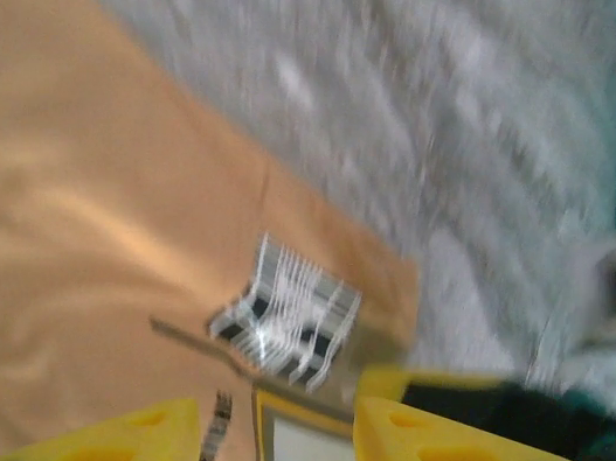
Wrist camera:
- Tell me how much farther the gripper must advance to line up with the t-shirt at pixel (42, 203). Roughly is fine.
- Approximately 9 cm
- Please state the horizontal and vertical adjustment that aligns the gripper's axis with the t-shirt at pixel (42, 203). Roughly is fine.
- 9 cm left, 1 cm up
